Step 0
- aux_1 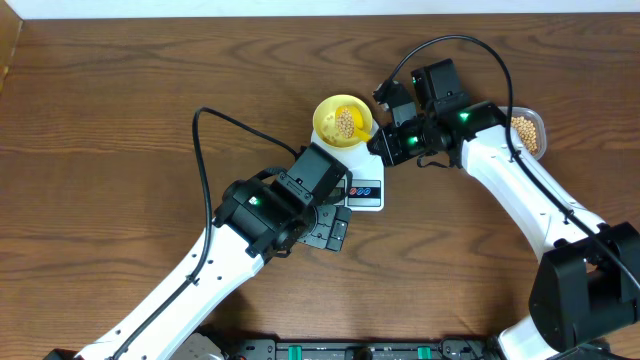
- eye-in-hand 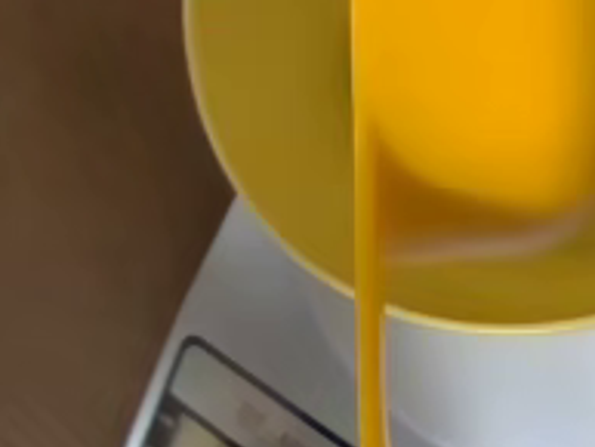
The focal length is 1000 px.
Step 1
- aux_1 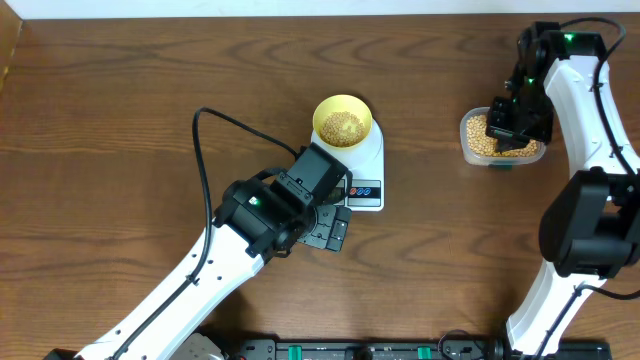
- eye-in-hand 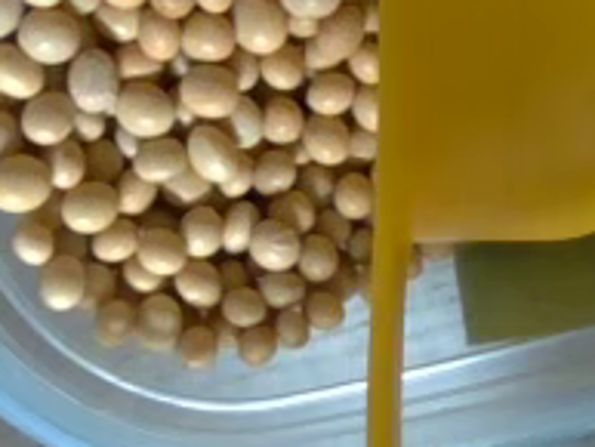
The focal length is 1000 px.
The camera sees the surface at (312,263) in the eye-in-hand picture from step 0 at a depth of 158 millimeters.
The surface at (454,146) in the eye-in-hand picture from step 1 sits 106 millimeters from the camera.
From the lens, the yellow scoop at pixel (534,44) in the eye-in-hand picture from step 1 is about 103 millimeters away.
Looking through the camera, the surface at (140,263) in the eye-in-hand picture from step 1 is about 135 millimeters away.
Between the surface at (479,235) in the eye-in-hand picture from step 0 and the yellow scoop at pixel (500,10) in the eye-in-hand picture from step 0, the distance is 23 millimeters.
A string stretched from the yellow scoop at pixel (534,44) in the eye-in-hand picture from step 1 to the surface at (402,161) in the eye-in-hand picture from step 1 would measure 18 millimeters.
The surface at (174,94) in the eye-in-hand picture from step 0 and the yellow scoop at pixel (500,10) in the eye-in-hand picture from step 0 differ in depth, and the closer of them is the yellow scoop at pixel (500,10) in the eye-in-hand picture from step 0.
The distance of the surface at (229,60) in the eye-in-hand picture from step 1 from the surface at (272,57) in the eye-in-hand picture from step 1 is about 6 millimeters.
